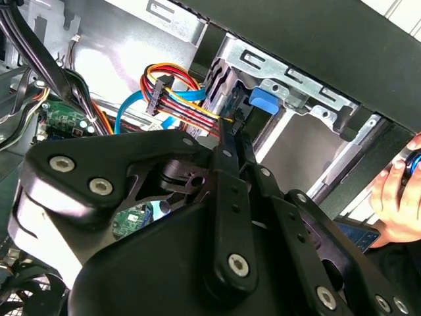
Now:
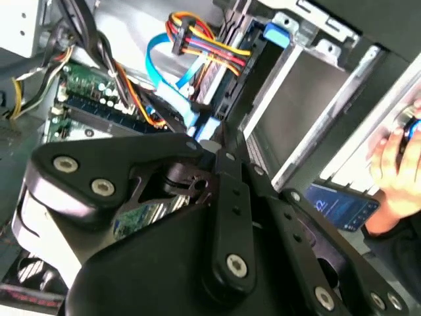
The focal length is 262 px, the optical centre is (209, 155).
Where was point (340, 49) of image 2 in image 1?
[336, 115]
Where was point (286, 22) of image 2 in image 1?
[275, 88]
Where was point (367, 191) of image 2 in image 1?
[366, 221]
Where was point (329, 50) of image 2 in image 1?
[324, 115]
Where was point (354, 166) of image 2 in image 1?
hidden
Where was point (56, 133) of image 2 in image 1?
hidden
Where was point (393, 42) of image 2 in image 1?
[396, 113]
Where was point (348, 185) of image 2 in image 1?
[347, 215]
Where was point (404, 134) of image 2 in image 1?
[406, 167]
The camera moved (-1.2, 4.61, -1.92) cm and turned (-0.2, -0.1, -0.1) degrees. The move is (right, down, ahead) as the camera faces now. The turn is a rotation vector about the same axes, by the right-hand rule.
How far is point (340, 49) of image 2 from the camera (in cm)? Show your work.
In image 1: (336, 115)
Lens distortion: small
Corrected for the turn = (336, 115) rotated by (0.2, 0.1, 0.1) degrees = (337, 114)
Parallax in y = 114 − 49 = 65 px
Pixels from centre = 114 − 155 = -41 px
Depth = (focal length × move down − pixels from centre × move ahead) / parallax = (262 × 4.61 − (-41) × (-1.92)) / 65 = (1207.82 − 78.72) / 65 = 1129.1 / 65 = 17.4 cm
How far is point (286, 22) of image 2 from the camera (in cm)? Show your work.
In image 1: (275, 88)
Lens distortion: small
Corrected for the turn = (275, 88) rotated by (0.2, 0.1, 0.1) degrees = (276, 87)
Parallax in y = 87 − 22 = 65 px
Pixels from centre = 87 − 155 = -68 px
Depth = (focal length × move down − pixels from centre × move ahead) / parallax = (262 × 4.61 − (-68) × (-1.92)) / 65 = (1207.82 − 130.56) / 65 = 1077.26 / 65 = 16.6 cm
